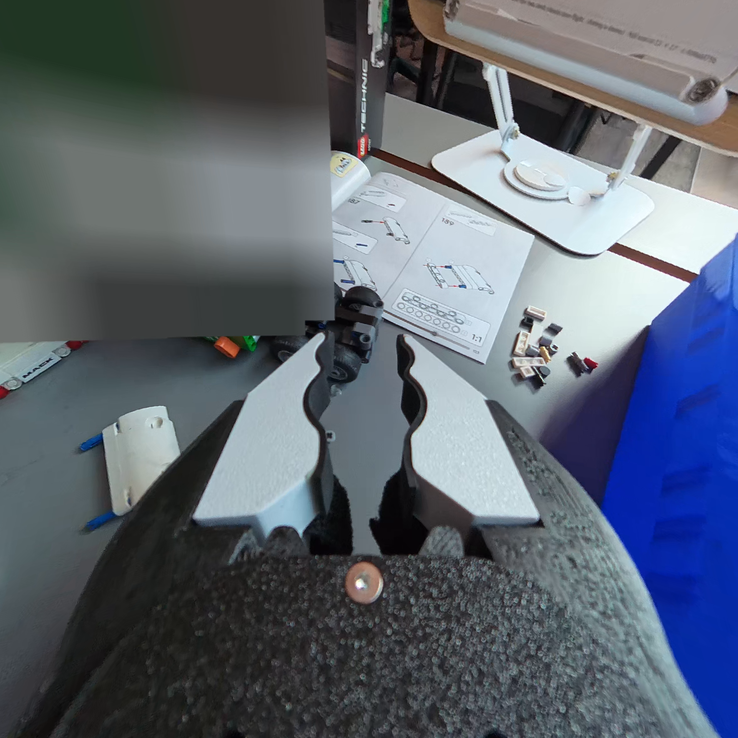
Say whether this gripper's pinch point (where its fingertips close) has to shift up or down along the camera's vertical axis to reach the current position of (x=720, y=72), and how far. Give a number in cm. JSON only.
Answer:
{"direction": "up", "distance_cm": 16.3}

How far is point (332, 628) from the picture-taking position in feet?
0.147

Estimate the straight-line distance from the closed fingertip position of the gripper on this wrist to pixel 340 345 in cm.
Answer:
5.3

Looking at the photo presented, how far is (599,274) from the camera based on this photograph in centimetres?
29.4

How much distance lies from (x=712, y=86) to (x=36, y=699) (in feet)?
1.523

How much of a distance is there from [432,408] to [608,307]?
0.894 feet

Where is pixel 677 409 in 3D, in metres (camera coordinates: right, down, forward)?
(0.162, 0.021, 0.162)

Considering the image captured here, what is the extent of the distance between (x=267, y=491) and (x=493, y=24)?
1.147ft

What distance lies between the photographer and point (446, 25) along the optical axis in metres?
0.259

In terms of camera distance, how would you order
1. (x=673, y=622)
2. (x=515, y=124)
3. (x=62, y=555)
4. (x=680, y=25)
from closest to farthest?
(x=673, y=622)
(x=62, y=555)
(x=680, y=25)
(x=515, y=124)

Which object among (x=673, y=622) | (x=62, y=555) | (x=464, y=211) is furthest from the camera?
(x=464, y=211)

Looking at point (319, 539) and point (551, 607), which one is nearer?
point (551, 607)

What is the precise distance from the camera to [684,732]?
3.9 cm

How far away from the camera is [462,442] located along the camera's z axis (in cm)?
7.9

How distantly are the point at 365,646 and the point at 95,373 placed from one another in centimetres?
25.8

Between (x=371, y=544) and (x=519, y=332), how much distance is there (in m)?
0.191

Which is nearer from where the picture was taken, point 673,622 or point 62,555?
point 673,622

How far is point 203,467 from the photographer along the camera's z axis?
0.240ft

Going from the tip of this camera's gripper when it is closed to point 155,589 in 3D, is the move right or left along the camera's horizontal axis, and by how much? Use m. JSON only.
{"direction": "left", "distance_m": 0.035}

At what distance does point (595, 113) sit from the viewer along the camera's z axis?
1.018m

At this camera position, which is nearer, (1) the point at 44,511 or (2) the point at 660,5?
(1) the point at 44,511

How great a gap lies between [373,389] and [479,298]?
13.0cm

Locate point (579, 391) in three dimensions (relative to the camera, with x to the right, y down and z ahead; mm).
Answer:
(155, 16, 228)

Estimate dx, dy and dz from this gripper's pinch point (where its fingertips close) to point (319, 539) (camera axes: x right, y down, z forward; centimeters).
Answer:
(-2.6, 10.7, 1.5)

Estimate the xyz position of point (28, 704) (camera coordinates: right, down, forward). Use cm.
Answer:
(-14.6, 14.4, 13.3)

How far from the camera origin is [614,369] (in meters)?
0.239

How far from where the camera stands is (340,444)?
0.198 meters
